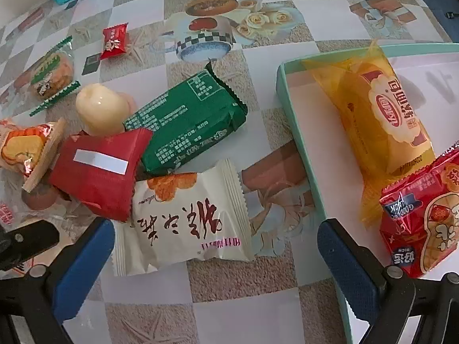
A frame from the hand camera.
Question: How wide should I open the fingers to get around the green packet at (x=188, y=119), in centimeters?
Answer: Roughly 6.4 centimeters.

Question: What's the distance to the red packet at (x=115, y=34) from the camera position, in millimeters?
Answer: Roughly 202 millimeters.

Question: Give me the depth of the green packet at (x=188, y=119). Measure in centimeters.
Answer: Roughly 15.0 centimeters.

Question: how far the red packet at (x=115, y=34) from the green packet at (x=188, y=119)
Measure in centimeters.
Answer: Roughly 13.0 centimeters.

